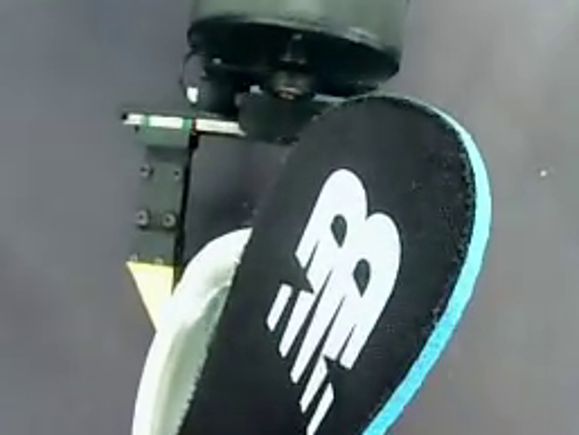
The point at (61, 25) sits 11.6 inches from the camera.
The point at (194, 420) sits 5.4 inches from the camera.
The point at (345, 418) sits 3.9 inches from the camera.
The point at (194, 228) sits 10.1 inches from the camera.
